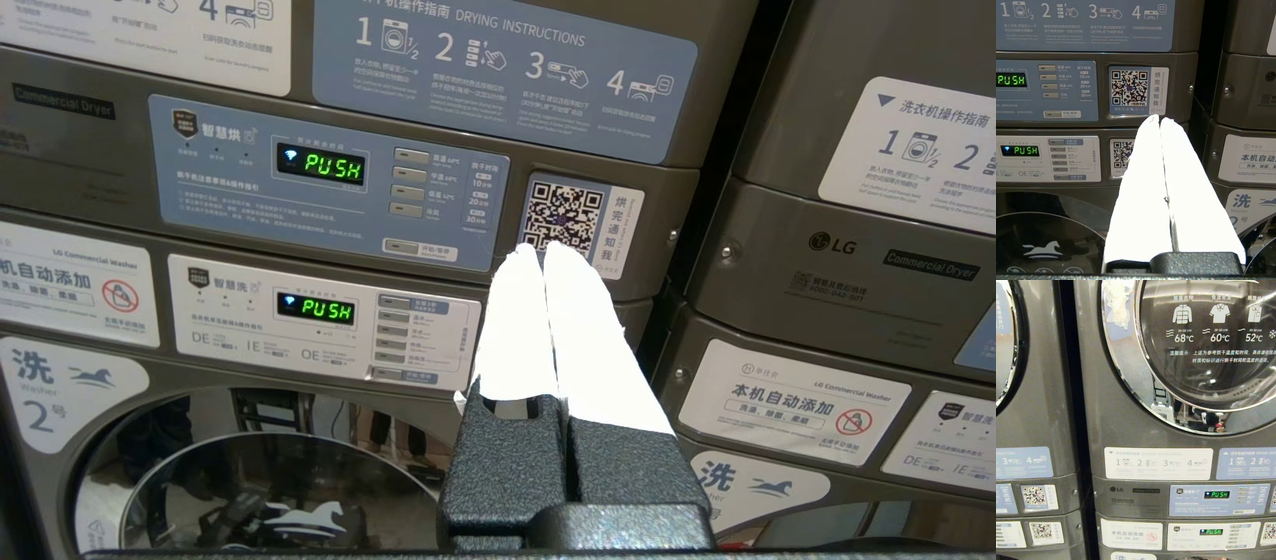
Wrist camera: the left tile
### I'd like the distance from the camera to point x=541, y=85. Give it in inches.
roughly 15.3 in

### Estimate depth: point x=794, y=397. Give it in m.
roughly 0.495 m

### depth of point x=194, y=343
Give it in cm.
roughly 48.2 cm

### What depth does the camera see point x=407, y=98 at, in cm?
roughly 38.9 cm

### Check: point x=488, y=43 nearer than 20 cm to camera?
no

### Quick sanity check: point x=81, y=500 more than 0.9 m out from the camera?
no

